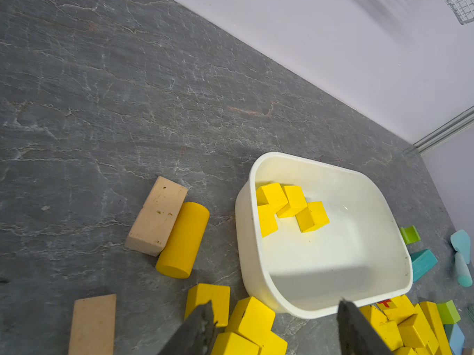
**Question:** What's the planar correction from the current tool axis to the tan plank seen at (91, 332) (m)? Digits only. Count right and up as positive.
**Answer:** -0.122, -0.069

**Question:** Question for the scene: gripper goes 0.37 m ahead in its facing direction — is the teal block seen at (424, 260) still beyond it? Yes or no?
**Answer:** no

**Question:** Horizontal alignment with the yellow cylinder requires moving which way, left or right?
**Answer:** left

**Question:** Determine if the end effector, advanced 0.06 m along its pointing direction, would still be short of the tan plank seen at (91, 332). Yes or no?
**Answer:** no

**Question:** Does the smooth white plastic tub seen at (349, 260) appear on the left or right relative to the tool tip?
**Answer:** right

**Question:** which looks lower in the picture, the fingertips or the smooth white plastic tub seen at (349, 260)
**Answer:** the fingertips

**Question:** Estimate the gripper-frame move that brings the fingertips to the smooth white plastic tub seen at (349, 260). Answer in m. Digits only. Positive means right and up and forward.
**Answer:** 0.120, -0.169, 0.205

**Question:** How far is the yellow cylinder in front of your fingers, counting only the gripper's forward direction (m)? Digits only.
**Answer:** 0.092

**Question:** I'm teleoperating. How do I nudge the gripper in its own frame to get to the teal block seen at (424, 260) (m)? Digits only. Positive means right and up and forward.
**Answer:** 0.278, -0.218, 0.257

